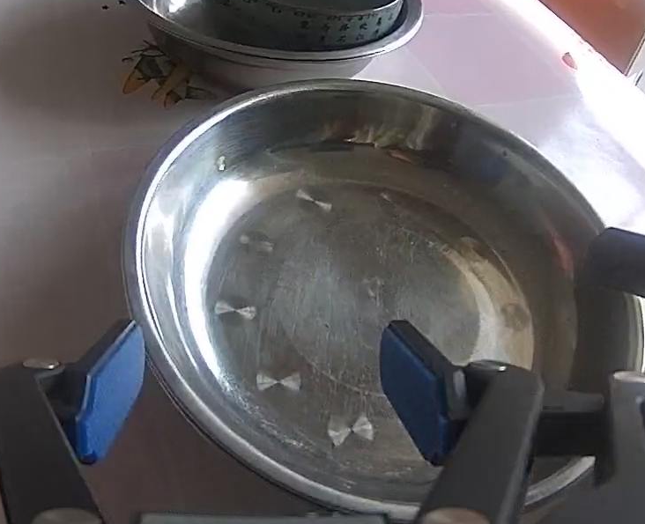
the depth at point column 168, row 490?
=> 0.198 meters
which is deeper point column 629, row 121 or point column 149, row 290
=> point column 629, row 121
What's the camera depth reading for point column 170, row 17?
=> 0.323 meters
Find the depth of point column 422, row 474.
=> 0.211 meters
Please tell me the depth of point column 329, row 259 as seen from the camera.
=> 0.268 meters
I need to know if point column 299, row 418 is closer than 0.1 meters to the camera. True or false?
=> false
